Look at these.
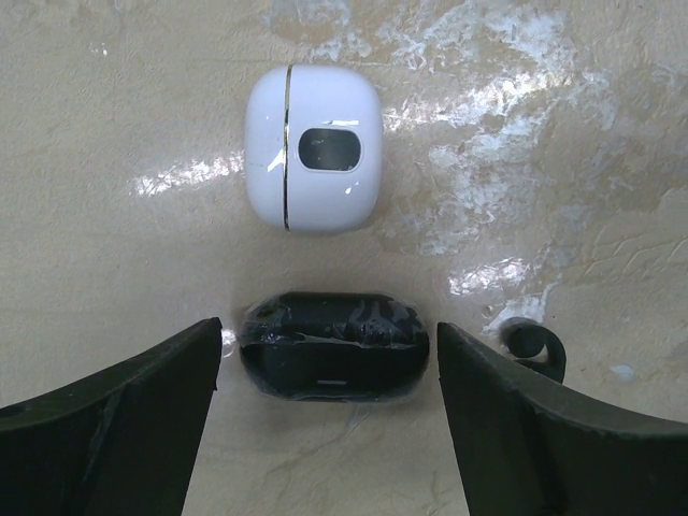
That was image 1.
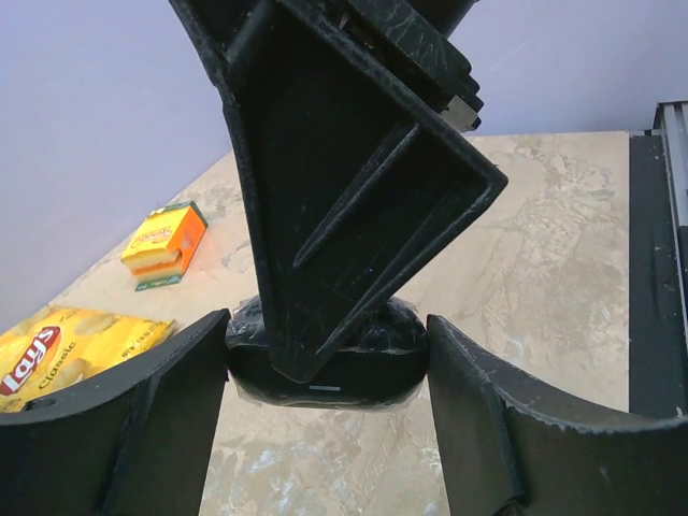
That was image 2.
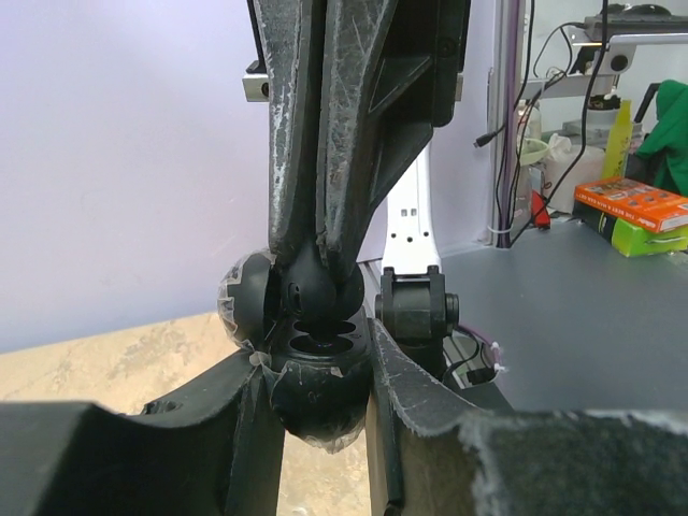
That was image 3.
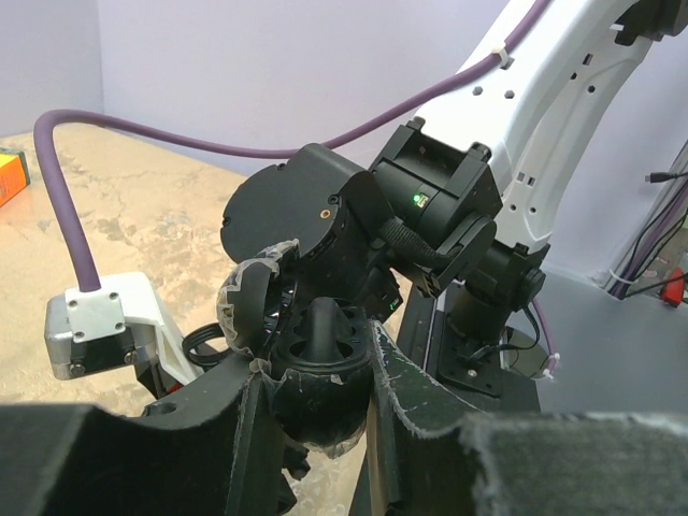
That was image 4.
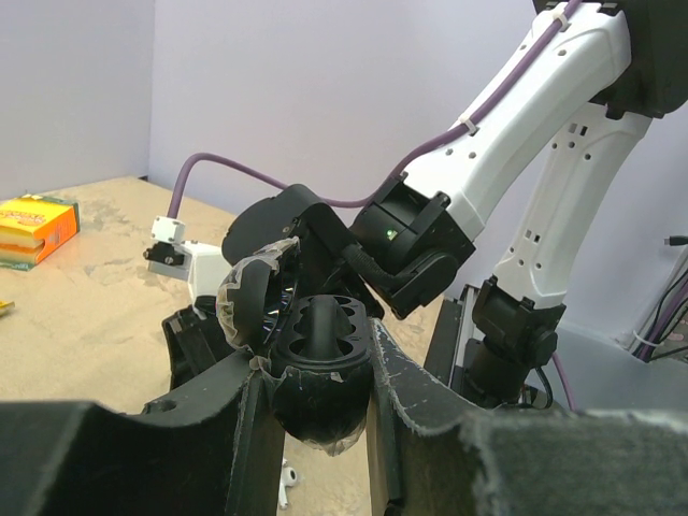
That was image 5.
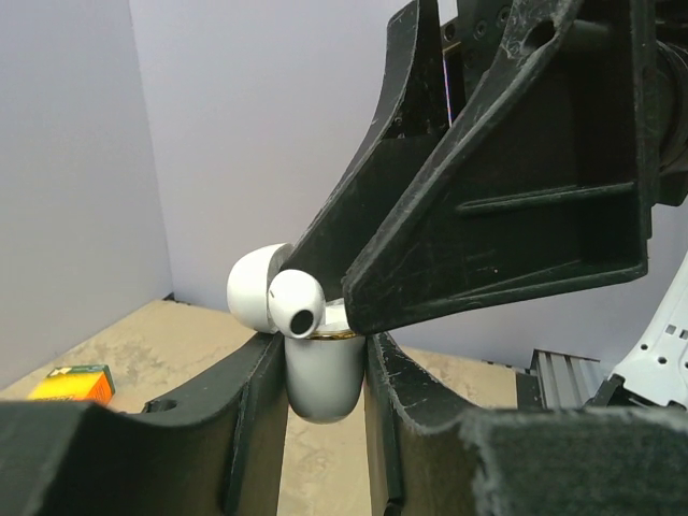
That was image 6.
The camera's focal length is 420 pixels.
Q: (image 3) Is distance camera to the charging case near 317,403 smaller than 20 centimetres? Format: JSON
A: {"result": true}
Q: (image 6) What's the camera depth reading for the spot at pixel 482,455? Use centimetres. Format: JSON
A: {"result_cm": 3}
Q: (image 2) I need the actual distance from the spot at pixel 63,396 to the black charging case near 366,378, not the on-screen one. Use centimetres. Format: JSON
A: {"result_cm": 8}
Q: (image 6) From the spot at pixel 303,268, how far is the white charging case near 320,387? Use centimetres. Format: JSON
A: {"result_cm": 4}
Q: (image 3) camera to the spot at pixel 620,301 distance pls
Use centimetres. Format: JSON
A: {"result_cm": 60}
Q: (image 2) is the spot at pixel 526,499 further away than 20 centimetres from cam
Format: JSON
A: {"result": false}
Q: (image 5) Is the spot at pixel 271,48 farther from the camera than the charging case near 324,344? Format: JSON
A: {"result": true}
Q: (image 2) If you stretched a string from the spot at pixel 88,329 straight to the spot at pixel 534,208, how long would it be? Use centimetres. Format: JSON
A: {"result_cm": 52}
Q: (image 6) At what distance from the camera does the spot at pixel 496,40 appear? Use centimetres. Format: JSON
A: {"result_cm": 14}
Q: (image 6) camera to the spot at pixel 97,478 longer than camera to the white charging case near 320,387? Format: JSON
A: {"result": false}
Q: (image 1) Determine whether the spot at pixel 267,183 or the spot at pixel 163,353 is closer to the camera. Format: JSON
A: {"result": "spot at pixel 163,353"}
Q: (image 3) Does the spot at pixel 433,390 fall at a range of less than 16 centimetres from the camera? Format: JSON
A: {"result": true}
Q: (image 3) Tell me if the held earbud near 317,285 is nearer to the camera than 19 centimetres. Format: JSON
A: {"result": true}
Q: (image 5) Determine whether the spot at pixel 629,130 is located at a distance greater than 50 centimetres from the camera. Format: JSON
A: {"result": false}
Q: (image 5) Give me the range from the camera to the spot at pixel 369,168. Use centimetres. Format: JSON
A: {"result_cm": 77}
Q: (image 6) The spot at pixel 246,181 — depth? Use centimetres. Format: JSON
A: {"result_cm": 76}
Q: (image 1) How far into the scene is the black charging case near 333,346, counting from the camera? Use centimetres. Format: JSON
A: {"result_cm": 14}
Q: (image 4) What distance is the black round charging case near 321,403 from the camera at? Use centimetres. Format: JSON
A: {"result_cm": 9}
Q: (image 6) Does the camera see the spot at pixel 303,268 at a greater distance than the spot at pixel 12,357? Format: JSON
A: {"result": false}
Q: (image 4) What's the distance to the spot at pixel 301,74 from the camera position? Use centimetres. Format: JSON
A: {"result_cm": 71}
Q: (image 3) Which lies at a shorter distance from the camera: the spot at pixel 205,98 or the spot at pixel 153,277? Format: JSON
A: {"result": "spot at pixel 205,98"}
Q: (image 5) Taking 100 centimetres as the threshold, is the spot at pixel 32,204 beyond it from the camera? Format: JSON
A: {"result": false}
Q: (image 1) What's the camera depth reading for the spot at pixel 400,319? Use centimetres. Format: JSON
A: {"result_cm": 14}
